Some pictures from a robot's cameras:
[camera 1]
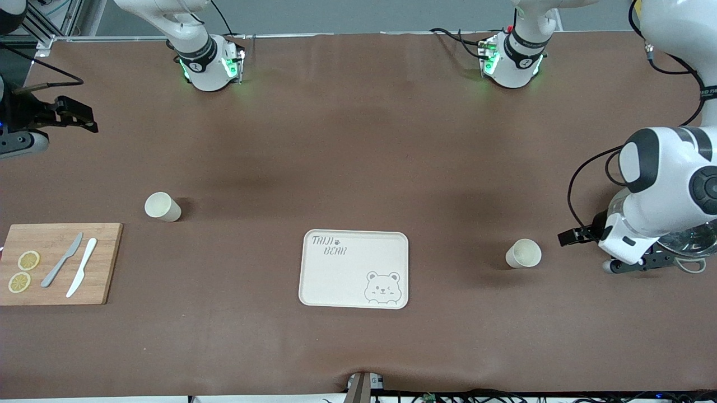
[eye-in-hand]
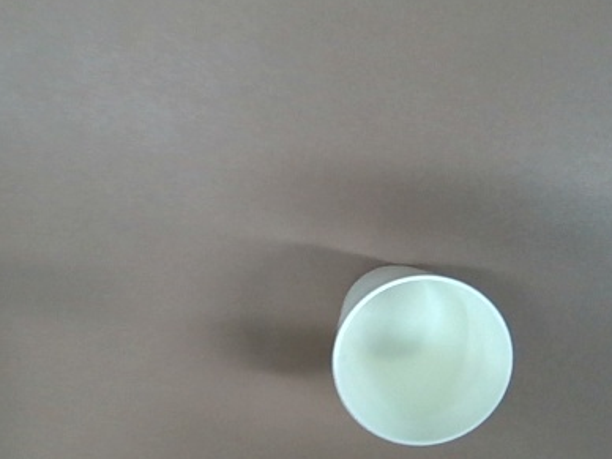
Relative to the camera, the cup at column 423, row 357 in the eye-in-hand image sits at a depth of 34.5 cm.
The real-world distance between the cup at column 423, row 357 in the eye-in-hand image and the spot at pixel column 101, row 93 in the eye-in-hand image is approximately 22.9 cm.
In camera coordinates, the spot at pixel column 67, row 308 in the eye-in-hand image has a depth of 34.0 cm.
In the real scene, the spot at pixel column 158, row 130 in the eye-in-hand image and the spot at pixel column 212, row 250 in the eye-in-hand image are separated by 7.1 cm, point to point.
